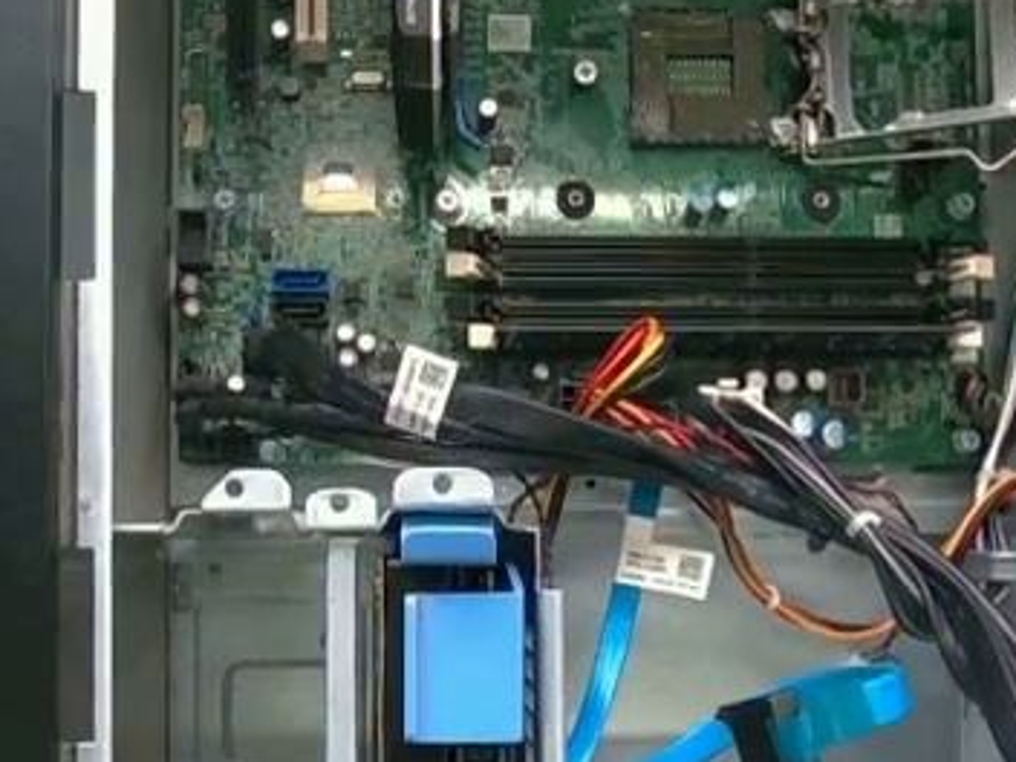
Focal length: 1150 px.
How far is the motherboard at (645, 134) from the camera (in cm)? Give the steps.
True size ≈ 22.0 cm
Opposite edges: (177, 134), (925, 134)
Apparent size = 925 - 177 = 748 px
Depth = focal length · true size / apparent size = 1150 · 22.0 / 748 = 33.8 cm
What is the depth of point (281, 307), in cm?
33.6
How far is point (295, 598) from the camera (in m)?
0.35
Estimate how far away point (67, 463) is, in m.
0.19
